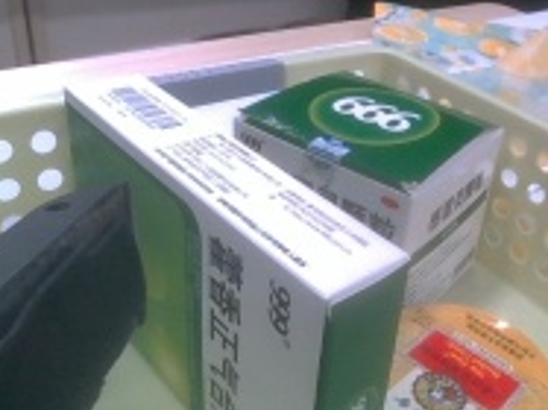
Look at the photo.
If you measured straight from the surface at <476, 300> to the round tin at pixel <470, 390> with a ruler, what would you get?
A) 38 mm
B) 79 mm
B

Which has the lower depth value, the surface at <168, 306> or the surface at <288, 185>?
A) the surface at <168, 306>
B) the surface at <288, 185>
B

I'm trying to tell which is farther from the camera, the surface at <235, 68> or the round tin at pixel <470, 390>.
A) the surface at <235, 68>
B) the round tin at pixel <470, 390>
A

